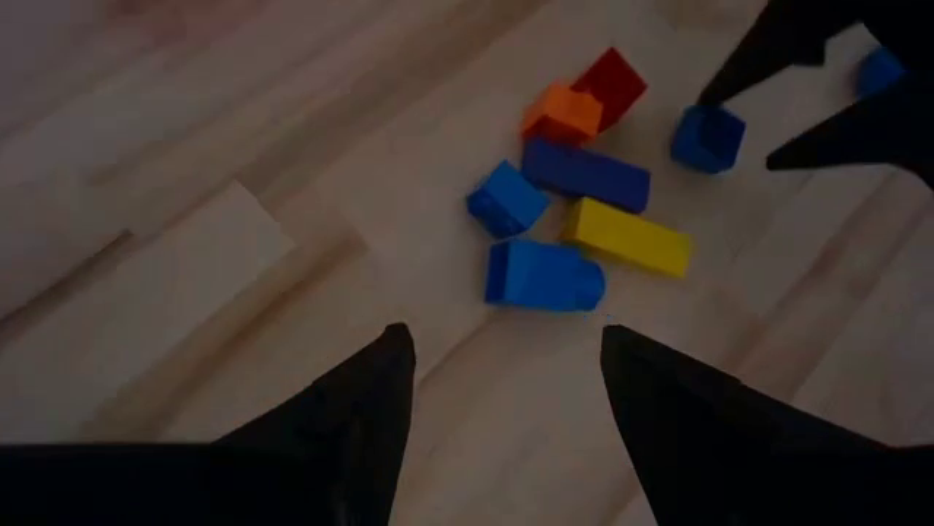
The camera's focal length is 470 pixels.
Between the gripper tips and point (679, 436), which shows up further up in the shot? the gripper tips
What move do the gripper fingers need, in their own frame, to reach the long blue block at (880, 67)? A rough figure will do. right 28 centimetres, up 8 centimetres, forward 27 centimetres
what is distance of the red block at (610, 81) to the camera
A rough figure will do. 27 centimetres
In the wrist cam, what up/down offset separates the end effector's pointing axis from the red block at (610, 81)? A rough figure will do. up 6 centimetres
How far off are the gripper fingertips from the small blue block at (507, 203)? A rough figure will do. 14 centimetres
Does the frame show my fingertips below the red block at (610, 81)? yes
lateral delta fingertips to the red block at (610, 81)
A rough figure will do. right 7 centimetres
